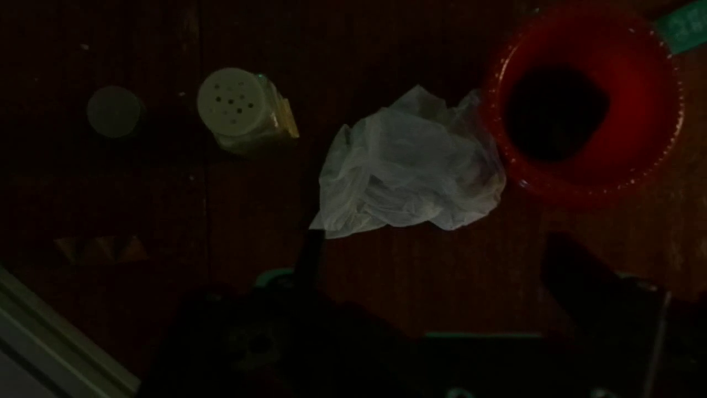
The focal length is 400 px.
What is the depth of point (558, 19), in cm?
29.3
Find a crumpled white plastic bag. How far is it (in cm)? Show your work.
Pixel: (409, 172)
Edges: (400, 97), (409, 225)
Size in pixels = √((409 − 400)² + (225 − 97)²) = 128 px
Physical size ≈ 10.7 cm
Depth = focal length × physical size ÷ size in pixels = 400 × 10.7 ÷ 128 = 33.4 cm
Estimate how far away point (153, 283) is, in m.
0.348
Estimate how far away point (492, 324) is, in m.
0.353
